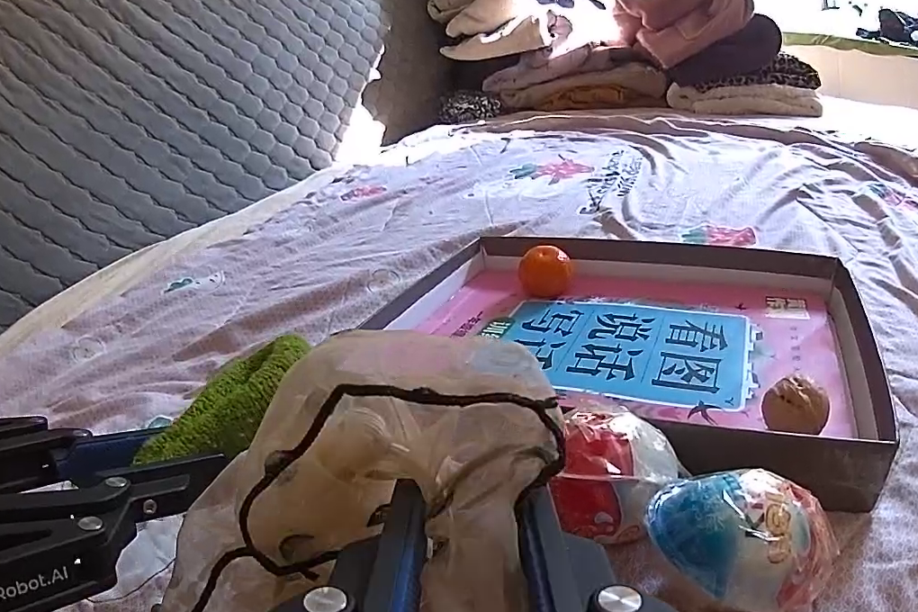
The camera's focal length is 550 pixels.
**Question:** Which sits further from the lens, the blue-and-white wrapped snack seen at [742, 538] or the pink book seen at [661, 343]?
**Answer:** pink book

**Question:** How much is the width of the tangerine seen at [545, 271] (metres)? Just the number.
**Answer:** 0.042

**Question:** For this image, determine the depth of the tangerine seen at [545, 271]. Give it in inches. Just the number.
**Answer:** 16.1

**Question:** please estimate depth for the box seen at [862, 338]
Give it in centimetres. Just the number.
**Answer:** 26.4

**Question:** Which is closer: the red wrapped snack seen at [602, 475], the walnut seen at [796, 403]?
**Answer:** red wrapped snack

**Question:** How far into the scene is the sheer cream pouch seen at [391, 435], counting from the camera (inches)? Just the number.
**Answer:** 4.2

